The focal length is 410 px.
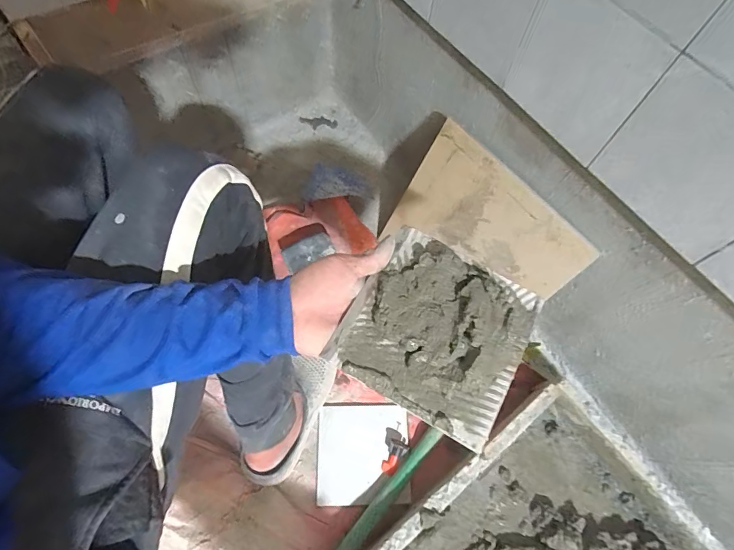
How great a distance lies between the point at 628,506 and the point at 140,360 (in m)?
0.729

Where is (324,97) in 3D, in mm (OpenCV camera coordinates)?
(-102, -429, 999)

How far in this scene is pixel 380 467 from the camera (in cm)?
66.9

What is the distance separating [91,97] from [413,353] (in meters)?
0.440

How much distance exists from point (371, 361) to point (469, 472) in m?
0.370

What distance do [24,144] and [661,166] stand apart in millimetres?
632

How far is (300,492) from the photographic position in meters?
0.652

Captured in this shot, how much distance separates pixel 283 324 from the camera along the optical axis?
1.118 feet

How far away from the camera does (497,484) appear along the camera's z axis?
25.77 inches

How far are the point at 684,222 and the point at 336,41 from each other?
701mm

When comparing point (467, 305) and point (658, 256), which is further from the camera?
point (658, 256)

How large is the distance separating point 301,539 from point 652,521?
1.760ft

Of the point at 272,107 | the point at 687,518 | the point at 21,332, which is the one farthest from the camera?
the point at 272,107

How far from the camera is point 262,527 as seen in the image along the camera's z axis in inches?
24.88

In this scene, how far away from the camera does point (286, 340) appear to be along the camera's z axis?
0.344 m

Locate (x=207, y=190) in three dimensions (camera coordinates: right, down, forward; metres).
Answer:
(-0.150, -0.079, 0.387)

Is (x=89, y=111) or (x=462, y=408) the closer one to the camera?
(x=462, y=408)

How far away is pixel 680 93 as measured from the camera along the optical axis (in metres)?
0.356

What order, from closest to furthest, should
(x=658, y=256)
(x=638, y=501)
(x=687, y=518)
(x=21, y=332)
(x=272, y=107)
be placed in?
(x=21, y=332) < (x=658, y=256) < (x=687, y=518) < (x=638, y=501) < (x=272, y=107)

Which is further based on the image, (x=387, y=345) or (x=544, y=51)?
(x=544, y=51)

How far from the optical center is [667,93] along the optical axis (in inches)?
14.39

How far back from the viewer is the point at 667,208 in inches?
16.59

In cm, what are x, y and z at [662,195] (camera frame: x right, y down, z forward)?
(29.9, -8.1, 41.8)
